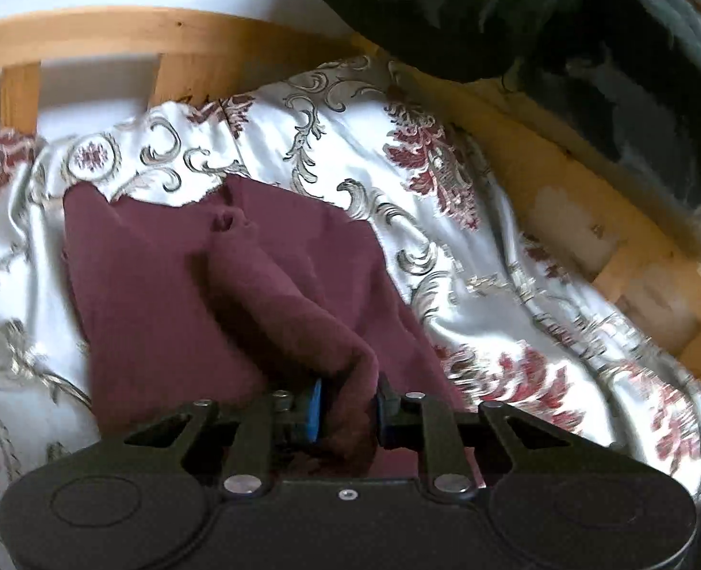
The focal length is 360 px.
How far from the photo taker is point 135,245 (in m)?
0.178

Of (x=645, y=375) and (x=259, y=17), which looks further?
(x=259, y=17)

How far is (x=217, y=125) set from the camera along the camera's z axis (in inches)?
12.83

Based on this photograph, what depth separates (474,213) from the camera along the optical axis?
1.327ft

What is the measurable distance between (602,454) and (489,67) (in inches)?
14.32

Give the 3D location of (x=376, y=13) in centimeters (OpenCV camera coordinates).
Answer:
(2.2, -22.5, 23.4)

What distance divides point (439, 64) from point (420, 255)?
7.68 inches

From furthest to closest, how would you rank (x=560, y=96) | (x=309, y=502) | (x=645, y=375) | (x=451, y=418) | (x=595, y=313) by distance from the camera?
(x=595, y=313) → (x=560, y=96) → (x=645, y=375) → (x=451, y=418) → (x=309, y=502)

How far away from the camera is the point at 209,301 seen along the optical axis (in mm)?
170

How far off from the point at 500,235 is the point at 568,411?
0.745ft

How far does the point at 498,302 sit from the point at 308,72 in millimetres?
347

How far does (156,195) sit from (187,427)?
244 millimetres

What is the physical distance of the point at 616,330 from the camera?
36.4 cm

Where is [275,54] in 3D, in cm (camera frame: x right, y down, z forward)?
(-9.8, -30.7, 39.6)

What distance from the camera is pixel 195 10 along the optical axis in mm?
282

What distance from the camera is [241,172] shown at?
29.4 centimetres

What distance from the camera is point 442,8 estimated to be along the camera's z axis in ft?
0.727

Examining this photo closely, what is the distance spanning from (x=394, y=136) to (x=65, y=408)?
370mm

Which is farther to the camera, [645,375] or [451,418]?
[645,375]

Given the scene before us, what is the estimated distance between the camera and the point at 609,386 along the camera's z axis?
254mm

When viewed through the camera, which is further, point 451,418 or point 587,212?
point 587,212

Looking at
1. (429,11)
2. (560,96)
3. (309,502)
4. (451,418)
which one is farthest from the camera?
(560,96)

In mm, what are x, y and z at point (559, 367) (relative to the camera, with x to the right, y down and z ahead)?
(186, 73, 274)
